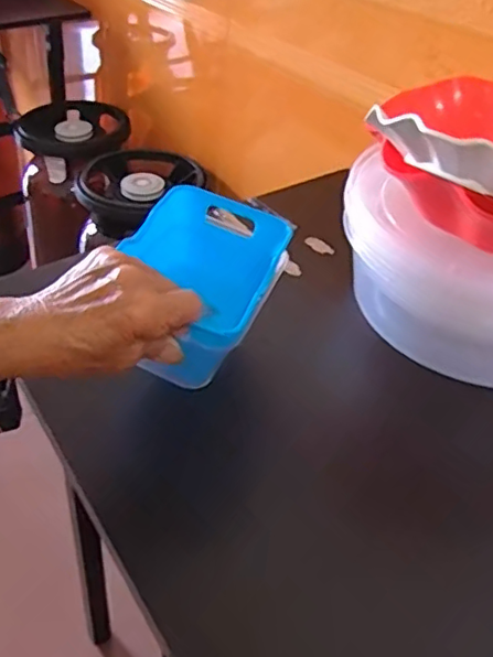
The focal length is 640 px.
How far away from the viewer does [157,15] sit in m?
1.525

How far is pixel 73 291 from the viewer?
1.226 ft

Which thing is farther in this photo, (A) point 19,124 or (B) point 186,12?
(B) point 186,12

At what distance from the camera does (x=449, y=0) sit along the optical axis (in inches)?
25.31

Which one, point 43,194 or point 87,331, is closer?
point 87,331

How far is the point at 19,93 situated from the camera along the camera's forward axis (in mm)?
2250

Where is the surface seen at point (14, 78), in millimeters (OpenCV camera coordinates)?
(-863, -927, 2188)

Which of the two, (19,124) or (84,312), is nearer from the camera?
(84,312)

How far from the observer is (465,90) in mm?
589

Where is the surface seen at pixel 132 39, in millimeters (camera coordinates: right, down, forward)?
(-291, -748, 1540)

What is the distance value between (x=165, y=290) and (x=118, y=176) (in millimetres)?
810

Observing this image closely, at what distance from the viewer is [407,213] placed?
54.3 cm

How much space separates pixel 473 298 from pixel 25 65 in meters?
2.112

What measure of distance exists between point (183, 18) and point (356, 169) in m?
1.214

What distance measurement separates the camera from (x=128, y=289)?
0.360m

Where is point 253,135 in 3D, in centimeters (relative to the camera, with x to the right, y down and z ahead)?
(1.1, -31.9, 102.4)

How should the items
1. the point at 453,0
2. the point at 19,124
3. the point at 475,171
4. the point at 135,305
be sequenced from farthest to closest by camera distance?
the point at 19,124, the point at 453,0, the point at 475,171, the point at 135,305

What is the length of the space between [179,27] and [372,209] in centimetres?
125.0

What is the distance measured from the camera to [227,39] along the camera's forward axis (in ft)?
5.118

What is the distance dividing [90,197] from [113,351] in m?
0.750

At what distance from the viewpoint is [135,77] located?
1613 millimetres

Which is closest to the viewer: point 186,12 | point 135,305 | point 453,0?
point 135,305

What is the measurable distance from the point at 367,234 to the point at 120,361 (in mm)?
269
